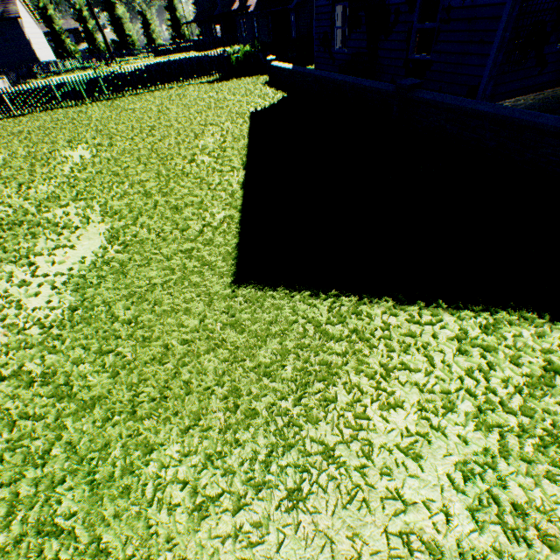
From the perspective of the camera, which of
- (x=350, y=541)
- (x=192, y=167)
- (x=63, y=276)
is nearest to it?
(x=350, y=541)

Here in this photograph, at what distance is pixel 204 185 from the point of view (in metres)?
6.08

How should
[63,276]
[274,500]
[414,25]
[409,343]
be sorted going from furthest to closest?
1. [414,25]
2. [63,276]
3. [409,343]
4. [274,500]

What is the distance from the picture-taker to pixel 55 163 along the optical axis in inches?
326

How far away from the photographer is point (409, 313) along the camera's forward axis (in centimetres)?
305

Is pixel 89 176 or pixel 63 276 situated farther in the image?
pixel 89 176

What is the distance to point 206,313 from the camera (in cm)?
335

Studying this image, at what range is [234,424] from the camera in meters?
2.36

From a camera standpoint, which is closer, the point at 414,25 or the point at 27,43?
the point at 414,25

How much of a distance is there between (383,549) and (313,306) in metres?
2.04

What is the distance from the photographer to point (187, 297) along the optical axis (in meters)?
3.56

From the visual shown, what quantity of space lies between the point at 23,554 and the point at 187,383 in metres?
1.48

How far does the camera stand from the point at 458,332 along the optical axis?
2.86 meters

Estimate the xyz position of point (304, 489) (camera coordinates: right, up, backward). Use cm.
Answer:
(18, -154, -206)

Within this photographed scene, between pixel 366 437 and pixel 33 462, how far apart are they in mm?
2764

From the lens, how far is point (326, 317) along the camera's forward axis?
3.11 meters

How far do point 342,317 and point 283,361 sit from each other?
0.81m

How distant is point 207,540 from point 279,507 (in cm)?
51

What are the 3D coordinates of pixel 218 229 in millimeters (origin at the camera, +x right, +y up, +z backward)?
(-1023, 835, -4645)

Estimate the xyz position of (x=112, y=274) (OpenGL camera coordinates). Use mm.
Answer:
(-2494, 85, -4168)

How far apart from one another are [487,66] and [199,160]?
7.86 meters

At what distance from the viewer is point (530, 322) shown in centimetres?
281
